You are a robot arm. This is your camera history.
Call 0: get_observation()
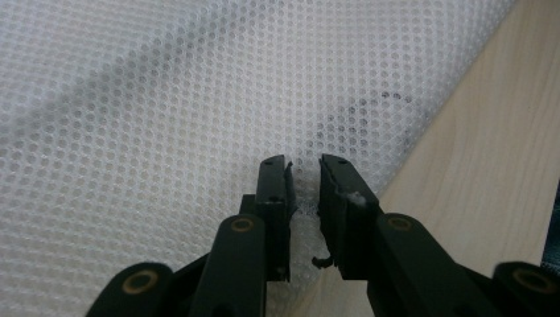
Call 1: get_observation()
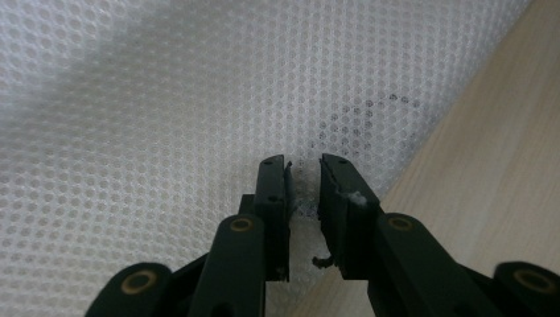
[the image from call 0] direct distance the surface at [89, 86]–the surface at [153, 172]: 4.8 centimetres
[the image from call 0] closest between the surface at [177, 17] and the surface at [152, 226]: The surface at [152, 226]
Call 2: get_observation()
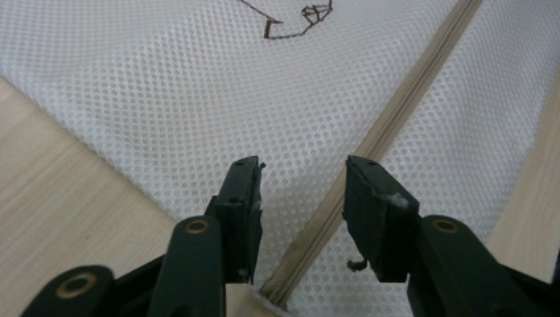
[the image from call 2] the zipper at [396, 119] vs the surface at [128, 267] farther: The zipper at [396, 119]
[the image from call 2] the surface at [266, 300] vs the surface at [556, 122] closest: The surface at [266, 300]
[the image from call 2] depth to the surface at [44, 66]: 15.4 centimetres
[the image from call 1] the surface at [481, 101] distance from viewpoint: 15.4 centimetres
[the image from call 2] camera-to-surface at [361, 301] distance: 10.0 centimetres
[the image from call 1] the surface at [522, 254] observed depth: 14.0 centimetres
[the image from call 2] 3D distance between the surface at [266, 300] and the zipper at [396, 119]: 11.2 centimetres
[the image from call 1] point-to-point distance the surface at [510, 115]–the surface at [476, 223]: 6.3 centimetres
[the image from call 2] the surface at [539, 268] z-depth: 13.6 centimetres
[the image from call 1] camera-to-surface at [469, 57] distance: 10.3 centimetres
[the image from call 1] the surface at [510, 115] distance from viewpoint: 15.3 centimetres
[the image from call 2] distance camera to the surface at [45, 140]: 13.9 centimetres
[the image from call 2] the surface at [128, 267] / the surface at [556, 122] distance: 24.8 centimetres
